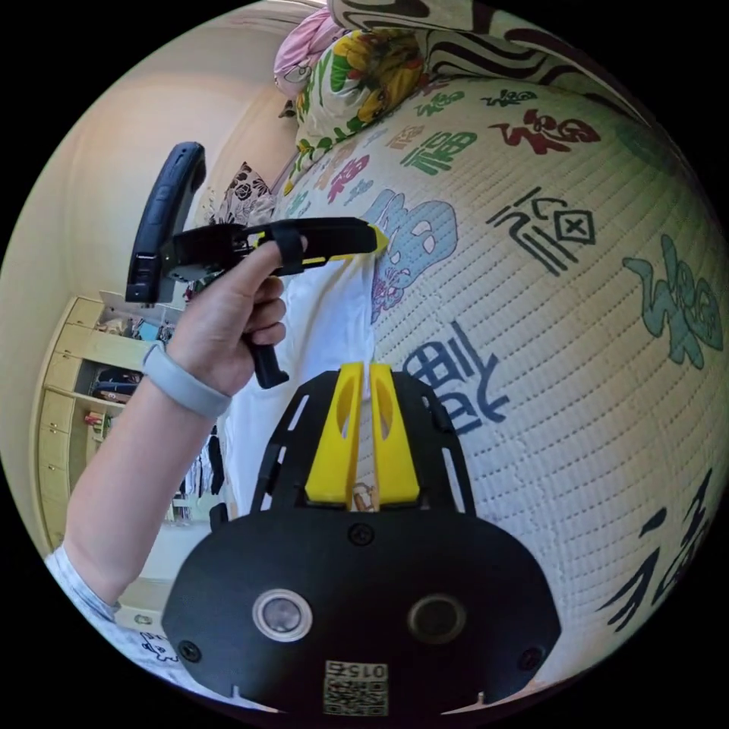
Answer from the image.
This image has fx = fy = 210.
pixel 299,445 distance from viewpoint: 7.3 cm
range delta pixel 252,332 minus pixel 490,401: 4.9 cm
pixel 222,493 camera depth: 81.1 cm
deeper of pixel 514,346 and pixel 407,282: Pixel 407,282
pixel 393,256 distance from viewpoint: 20.1 cm
